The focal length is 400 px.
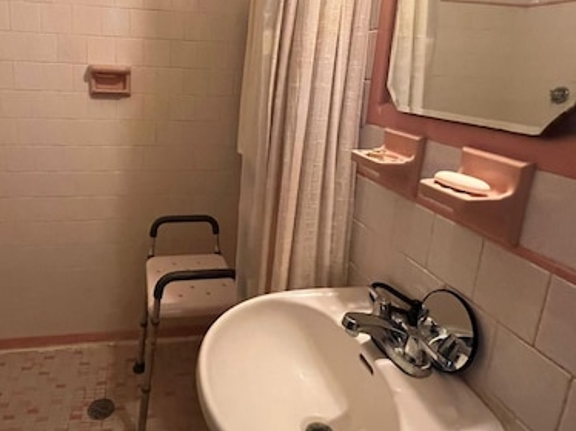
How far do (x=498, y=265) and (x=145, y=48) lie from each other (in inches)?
54.6

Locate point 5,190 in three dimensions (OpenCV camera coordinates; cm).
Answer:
(-117, -10, 150)

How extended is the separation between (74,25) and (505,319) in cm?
158

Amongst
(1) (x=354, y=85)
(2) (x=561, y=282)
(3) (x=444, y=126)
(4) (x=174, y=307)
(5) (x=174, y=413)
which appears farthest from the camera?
(5) (x=174, y=413)

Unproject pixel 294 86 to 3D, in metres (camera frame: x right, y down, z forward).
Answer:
(0.01, -0.31, 0.91)

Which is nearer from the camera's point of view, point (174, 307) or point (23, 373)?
point (174, 307)

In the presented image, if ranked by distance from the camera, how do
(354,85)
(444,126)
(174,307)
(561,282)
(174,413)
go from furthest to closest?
1. (174,413)
2. (174,307)
3. (354,85)
4. (444,126)
5. (561,282)

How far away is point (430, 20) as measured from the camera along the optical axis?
31.5 inches

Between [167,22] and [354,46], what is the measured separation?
0.90 m

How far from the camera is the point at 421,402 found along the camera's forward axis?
29.0 inches

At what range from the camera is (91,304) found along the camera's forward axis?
5.94ft

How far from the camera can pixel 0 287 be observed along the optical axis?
164cm

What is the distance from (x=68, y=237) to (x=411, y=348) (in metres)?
1.47

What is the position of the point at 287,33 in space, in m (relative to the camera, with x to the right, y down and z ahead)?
(-0.01, -0.43, 0.89)

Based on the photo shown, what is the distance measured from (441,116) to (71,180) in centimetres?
144

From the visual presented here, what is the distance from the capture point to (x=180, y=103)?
1578 millimetres

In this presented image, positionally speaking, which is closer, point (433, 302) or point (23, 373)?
point (433, 302)

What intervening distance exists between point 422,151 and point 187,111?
1.09m

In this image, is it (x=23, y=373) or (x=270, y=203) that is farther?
(x=23, y=373)

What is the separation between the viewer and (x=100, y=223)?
1672 mm

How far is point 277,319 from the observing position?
947 millimetres

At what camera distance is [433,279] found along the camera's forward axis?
83 cm

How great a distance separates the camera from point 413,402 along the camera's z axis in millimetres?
735
